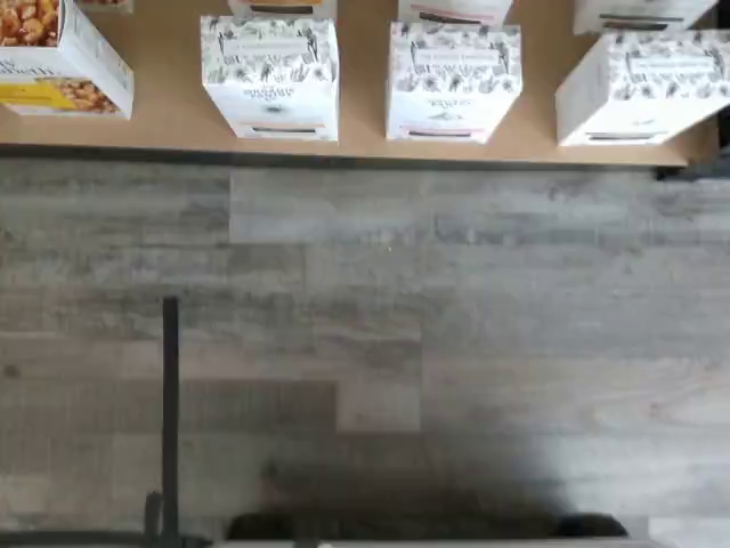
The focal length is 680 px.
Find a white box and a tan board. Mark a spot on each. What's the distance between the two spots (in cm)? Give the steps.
White box: pixel (454, 82), depth ≈ 63.7 cm
Tan board: pixel (157, 40), depth ≈ 81.7 cm
Gap in the image plane ≈ 34.5 cm
Depth gap = 81.7 - 63.7 = 18.0 cm
Distance = √(gap in the image plane² + depth gap²) = √(34.5² + 18.0²) = 38.9 cm
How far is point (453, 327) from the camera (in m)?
0.87
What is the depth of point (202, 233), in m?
0.88
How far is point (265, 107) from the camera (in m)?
0.69
